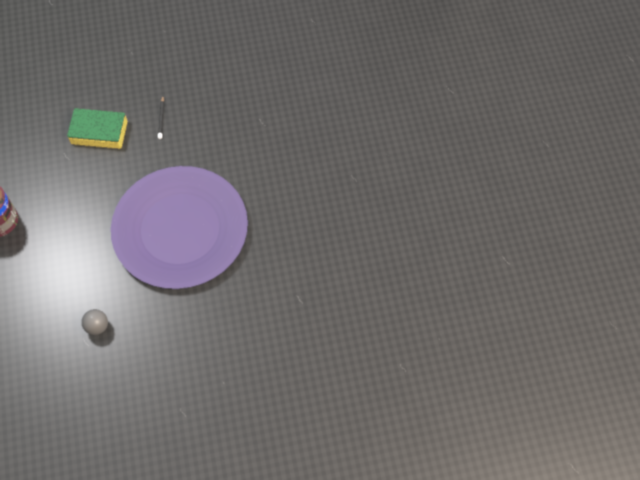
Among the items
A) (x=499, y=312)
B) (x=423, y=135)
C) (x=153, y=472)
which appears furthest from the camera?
(x=423, y=135)

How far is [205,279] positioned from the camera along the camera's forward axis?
151.7 cm

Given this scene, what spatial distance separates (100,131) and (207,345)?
1.489 ft

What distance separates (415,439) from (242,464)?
0.905 ft

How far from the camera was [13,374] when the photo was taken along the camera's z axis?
4.789 feet

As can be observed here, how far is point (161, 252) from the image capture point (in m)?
1.551

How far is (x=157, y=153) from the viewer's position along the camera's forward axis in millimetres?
1642

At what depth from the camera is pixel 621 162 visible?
1639mm

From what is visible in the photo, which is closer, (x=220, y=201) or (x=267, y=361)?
(x=267, y=361)

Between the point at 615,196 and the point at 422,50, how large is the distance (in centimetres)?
46.3

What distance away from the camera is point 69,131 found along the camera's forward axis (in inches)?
64.10

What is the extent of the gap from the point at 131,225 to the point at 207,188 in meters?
0.149

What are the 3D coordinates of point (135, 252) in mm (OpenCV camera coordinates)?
(-319, 22, 1544)

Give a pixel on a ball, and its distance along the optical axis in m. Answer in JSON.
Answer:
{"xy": [94, 322], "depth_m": 1.456}

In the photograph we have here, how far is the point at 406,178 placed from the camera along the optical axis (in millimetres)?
1622

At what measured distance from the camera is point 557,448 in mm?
1413

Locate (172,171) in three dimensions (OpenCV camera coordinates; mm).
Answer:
(-266, -123, 1608)

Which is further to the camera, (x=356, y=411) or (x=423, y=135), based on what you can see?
(x=423, y=135)
